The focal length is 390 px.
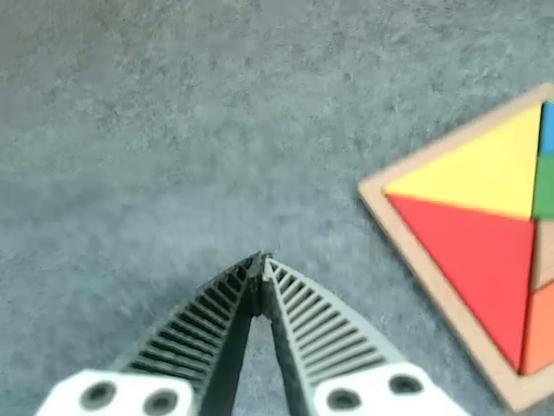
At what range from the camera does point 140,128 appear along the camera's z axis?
0.263 meters

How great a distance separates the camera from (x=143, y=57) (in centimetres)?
29.2

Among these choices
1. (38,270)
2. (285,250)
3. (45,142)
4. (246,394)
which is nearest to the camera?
(246,394)

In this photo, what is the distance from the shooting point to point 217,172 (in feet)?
0.773

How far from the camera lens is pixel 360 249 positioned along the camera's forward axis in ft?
0.650

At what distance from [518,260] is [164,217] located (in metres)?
0.182

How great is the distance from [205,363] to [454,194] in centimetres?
15.3

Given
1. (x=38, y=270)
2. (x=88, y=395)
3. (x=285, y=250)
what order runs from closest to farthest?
(x=88, y=395), (x=285, y=250), (x=38, y=270)

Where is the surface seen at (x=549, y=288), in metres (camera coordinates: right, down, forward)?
(0.117, 0.034, 0.168)

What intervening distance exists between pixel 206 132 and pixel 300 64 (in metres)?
0.077

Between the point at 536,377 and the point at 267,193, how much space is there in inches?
5.88

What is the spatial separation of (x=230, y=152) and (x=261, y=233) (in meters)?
0.059

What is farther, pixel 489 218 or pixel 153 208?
pixel 153 208

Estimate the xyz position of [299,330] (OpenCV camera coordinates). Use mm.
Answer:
(6, 29, 92)

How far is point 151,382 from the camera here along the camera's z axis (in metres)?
0.074

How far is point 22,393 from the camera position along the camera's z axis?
203mm

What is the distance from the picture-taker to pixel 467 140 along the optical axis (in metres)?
0.203

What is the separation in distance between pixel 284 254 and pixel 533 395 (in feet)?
0.398

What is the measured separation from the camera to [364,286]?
19.0 centimetres

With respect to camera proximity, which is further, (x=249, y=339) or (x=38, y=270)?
(x=38, y=270)

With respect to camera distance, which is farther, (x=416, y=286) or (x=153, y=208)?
(x=153, y=208)

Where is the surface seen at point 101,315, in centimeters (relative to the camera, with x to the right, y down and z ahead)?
(-9.4, 5.7, 21.2)

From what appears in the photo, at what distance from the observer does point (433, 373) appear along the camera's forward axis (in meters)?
0.169
